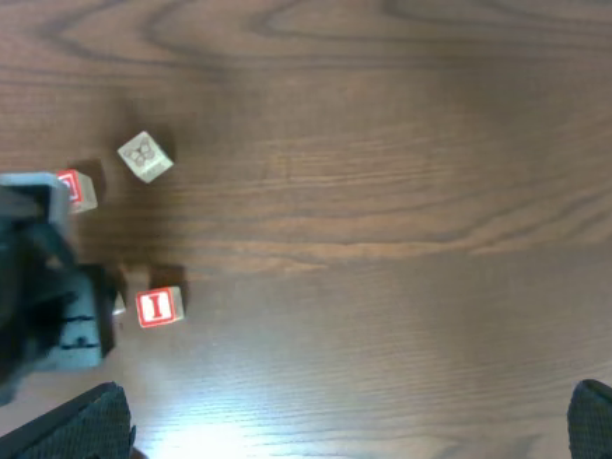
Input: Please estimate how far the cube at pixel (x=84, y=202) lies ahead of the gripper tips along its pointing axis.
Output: 31.0 cm
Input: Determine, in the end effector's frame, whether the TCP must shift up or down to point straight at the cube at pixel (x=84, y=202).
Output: down
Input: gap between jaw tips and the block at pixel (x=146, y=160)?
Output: 36.9 cm
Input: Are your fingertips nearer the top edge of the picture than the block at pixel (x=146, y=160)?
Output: no
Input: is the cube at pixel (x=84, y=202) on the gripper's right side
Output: no
